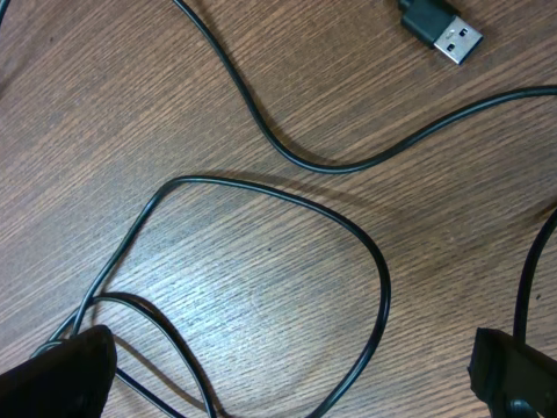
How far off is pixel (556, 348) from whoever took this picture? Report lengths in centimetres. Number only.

13.0

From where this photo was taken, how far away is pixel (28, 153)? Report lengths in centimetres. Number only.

22.3

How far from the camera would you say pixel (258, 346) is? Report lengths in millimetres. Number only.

172

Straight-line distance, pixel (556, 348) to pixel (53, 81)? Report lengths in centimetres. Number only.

27.0

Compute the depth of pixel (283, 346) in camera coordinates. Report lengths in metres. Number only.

0.167

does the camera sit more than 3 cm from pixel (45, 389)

yes

